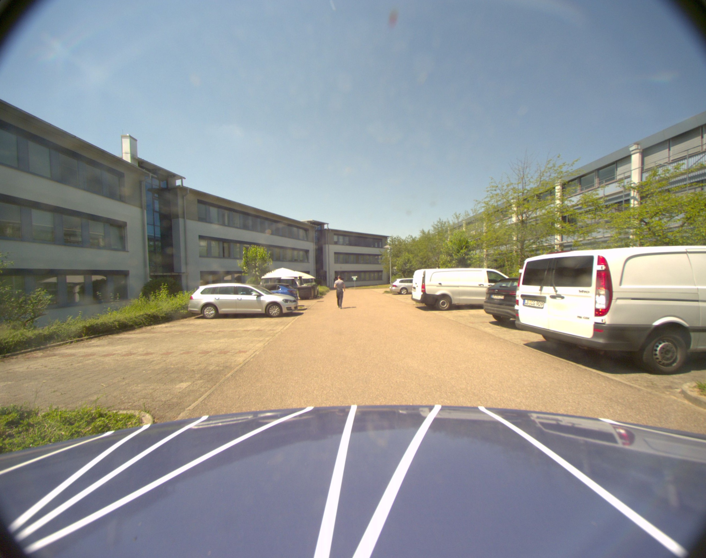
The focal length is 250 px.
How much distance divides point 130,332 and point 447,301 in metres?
11.9

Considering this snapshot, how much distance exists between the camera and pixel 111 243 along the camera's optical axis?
15703 mm

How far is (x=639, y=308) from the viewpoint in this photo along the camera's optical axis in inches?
136

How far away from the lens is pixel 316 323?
955 cm

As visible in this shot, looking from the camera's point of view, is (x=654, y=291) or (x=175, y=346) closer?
(x=654, y=291)

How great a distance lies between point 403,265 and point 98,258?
71.9ft

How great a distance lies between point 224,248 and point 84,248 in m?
11.5

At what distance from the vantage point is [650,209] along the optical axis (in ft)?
26.8

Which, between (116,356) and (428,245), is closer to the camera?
(116,356)

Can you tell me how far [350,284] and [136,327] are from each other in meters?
36.8

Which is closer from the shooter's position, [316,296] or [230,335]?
[230,335]

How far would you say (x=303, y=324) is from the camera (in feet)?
30.7

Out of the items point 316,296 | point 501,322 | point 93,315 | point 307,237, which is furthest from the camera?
point 307,237

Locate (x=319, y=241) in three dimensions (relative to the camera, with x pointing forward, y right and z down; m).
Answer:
(41.51, -5.87, -6.67)

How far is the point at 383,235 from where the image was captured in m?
49.9

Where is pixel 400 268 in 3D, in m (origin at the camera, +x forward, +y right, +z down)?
(24.04, 4.47, -1.27)

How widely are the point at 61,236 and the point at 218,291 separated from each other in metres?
10.2

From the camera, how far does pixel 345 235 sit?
43.9 m

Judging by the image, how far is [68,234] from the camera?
14887 mm

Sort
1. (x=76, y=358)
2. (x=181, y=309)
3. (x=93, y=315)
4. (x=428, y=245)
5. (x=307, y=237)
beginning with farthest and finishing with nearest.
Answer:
(x=307, y=237) → (x=428, y=245) → (x=93, y=315) → (x=181, y=309) → (x=76, y=358)

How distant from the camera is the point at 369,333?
7.40 meters

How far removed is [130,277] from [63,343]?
1287cm

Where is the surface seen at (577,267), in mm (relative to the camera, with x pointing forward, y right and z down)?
(3911, 3517, -230)
